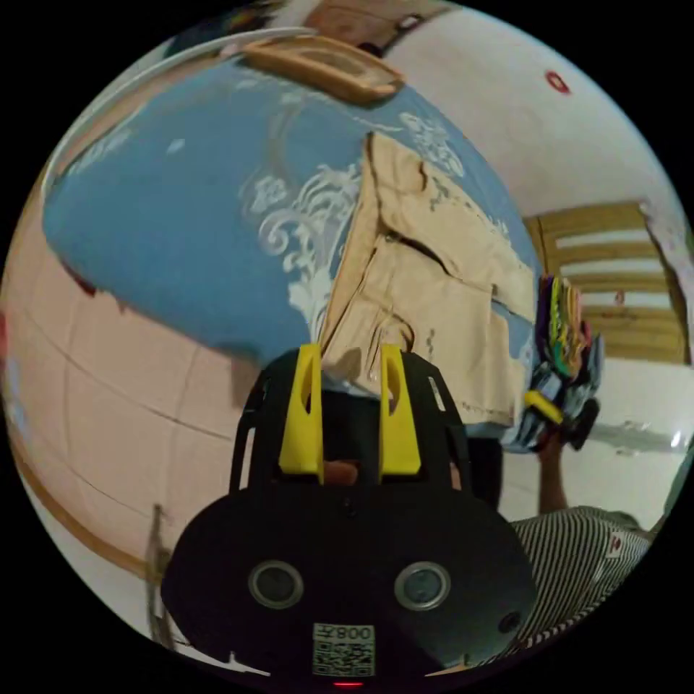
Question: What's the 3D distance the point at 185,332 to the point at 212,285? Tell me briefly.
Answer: Close to 0.070 m.

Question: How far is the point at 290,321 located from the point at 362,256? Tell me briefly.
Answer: It's about 0.149 m.

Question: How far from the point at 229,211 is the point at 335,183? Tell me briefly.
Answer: It comes to 0.173 m.

